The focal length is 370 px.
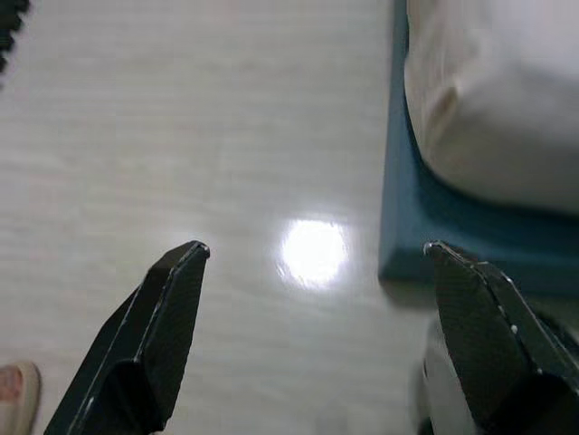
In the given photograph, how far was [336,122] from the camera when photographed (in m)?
0.75

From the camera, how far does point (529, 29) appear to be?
0.21 meters

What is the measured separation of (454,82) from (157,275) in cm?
24.3

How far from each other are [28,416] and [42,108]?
0.65 metres

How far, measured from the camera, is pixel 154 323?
0.07 meters

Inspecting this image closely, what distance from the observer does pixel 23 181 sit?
814 millimetres

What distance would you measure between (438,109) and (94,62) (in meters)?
0.88

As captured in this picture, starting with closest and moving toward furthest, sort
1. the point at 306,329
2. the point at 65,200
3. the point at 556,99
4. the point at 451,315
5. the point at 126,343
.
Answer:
the point at 126,343 < the point at 451,315 < the point at 556,99 < the point at 306,329 < the point at 65,200

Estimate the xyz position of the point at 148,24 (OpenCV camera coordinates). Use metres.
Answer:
(-0.354, -0.463, 0.885)

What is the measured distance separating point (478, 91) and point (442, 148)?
67 millimetres

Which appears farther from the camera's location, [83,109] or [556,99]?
[83,109]

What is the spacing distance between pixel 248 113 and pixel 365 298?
0.46 meters

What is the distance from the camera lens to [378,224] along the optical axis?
0.63 m

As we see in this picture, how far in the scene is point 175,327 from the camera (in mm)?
82

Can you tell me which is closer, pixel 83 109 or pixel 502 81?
pixel 502 81

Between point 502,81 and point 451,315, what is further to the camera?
point 502,81

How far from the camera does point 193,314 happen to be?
0.09m

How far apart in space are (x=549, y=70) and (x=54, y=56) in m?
1.04

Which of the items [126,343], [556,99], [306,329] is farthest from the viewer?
[306,329]

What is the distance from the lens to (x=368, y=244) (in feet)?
2.04

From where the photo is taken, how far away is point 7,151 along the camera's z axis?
2.733 ft

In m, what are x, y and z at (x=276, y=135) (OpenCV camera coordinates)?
(-0.038, -0.168, 0.766)

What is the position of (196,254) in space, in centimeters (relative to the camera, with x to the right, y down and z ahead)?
(-2.5, 1.0, 9.5)
